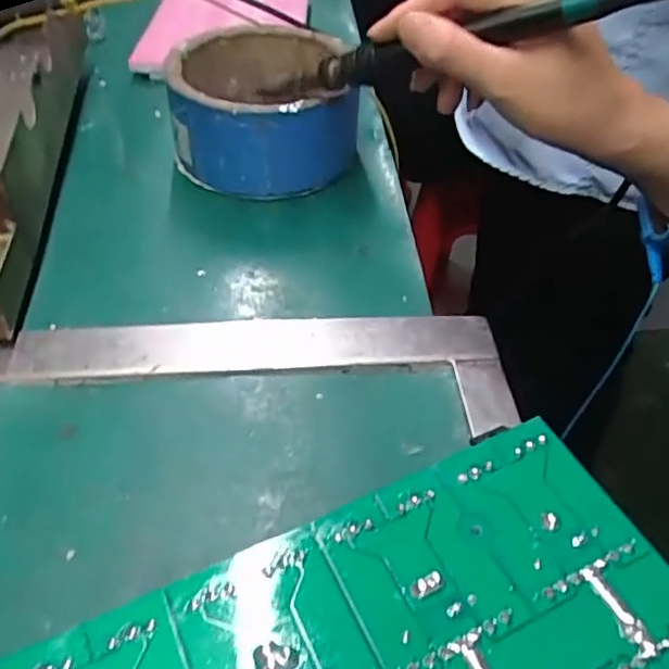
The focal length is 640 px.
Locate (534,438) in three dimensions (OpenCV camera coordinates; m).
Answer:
(0.069, 0.036, 0.221)

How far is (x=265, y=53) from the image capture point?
1.491 ft

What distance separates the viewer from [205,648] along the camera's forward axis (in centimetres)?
17.6

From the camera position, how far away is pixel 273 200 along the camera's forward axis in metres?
0.407

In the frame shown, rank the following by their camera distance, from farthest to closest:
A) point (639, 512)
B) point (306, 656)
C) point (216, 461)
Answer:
point (639, 512) > point (216, 461) > point (306, 656)

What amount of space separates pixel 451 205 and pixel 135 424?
0.899 m

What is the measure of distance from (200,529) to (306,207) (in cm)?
22.1

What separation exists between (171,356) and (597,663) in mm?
221

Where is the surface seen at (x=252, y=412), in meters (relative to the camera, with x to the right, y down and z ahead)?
(-0.038, 0.036, 0.301)

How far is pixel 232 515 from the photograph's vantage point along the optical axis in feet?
0.869

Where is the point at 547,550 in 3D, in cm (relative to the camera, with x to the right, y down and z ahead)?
(6.5, 6.6, 19.5)

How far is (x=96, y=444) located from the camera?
0.286 meters

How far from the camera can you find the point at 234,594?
0.608 ft

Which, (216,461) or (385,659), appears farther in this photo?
(216,461)

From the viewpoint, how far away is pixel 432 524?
0.201 metres

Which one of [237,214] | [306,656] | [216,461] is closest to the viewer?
[306,656]

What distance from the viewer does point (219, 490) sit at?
273mm

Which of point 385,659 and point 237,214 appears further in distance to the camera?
point 237,214

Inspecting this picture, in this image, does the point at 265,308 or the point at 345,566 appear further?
the point at 265,308

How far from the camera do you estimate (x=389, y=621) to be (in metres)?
0.181

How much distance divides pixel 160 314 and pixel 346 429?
121 mm

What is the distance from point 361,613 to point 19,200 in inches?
10.80

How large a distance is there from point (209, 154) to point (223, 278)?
0.084 meters
